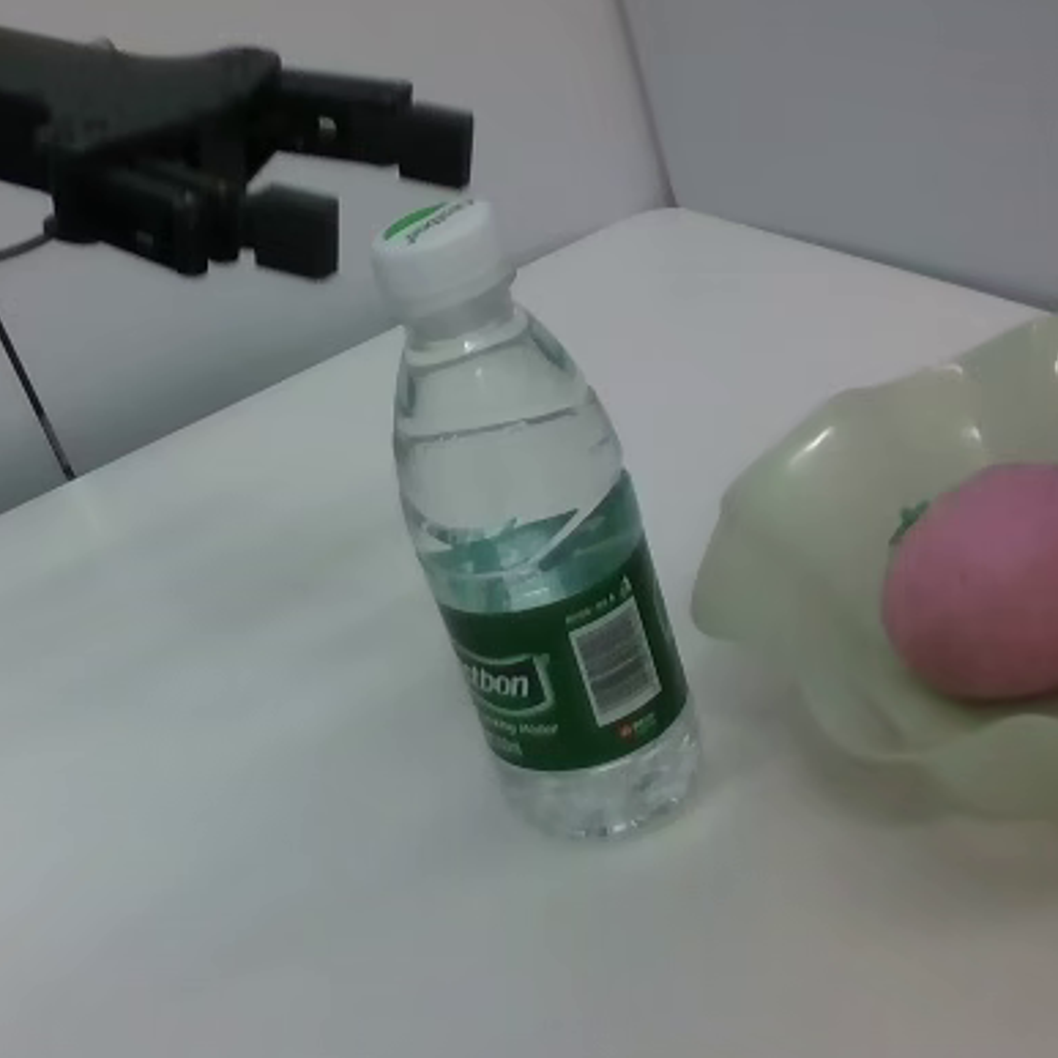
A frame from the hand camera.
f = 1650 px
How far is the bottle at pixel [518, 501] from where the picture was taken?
About 41.0 centimeters

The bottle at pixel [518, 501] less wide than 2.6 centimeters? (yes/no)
No

